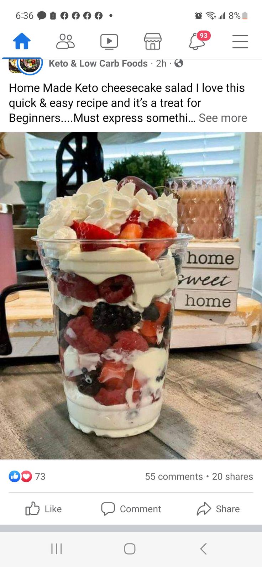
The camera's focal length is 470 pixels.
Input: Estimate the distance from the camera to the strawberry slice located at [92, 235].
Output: Around 28.9 cm.
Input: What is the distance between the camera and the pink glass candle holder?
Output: Roughly 46.6 cm from the viewpoint.
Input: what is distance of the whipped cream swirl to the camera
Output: About 29.1 cm.
